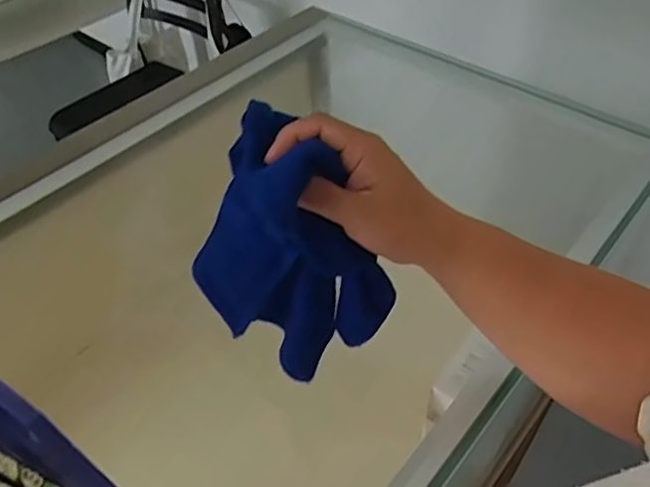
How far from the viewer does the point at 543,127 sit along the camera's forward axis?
70.5cm

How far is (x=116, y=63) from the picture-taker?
1.666m

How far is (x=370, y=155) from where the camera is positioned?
0.339 meters

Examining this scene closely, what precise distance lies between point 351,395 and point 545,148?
408 mm

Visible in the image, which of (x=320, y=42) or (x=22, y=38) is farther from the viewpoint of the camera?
(x=22, y=38)

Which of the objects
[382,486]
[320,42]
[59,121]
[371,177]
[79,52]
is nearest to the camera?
[371,177]

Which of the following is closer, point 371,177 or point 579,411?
point 371,177

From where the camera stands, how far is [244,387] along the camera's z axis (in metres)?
0.589

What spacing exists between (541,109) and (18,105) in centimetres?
189.7

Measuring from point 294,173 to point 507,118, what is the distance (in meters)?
0.482

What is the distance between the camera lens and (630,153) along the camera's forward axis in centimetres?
67.5

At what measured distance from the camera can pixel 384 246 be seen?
0.354m

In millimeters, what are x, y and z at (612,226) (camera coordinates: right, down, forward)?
(409, -25, 812)

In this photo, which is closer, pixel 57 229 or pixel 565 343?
pixel 565 343

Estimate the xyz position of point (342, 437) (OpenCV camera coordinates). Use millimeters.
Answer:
(18, 198, 581)

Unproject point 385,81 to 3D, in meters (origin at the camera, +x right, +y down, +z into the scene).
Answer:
(0.085, -0.231, 0.811)

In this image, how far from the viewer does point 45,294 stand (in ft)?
1.969

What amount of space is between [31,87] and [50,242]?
165.5 cm

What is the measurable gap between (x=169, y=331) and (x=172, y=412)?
8.4 centimetres

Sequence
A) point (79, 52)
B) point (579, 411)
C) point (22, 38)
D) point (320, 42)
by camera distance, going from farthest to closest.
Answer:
point (79, 52)
point (22, 38)
point (320, 42)
point (579, 411)

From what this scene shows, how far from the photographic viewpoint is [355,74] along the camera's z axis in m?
0.832

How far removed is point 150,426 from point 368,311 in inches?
12.49

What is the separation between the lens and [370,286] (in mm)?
394
